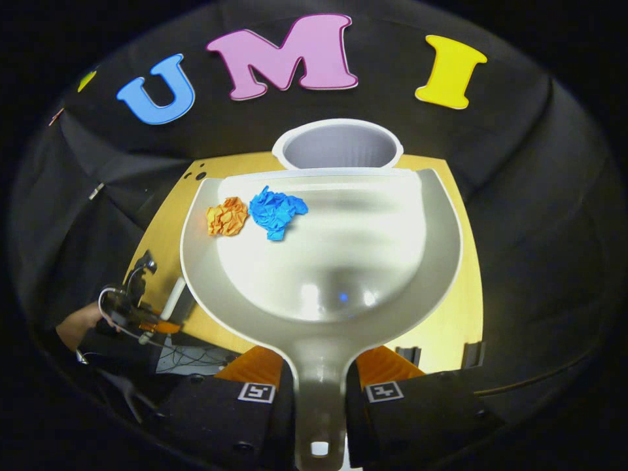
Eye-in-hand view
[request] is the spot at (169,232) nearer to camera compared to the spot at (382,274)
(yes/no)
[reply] No
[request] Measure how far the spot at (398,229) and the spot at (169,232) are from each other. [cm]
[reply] Best guess: 67.7 cm.
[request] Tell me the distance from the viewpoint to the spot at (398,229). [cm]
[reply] I'd estimate 16.2 cm.
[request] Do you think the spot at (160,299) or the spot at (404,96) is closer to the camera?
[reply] Closer: the spot at (404,96)
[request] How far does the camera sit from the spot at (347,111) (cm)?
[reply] I'd say 47.0 cm.
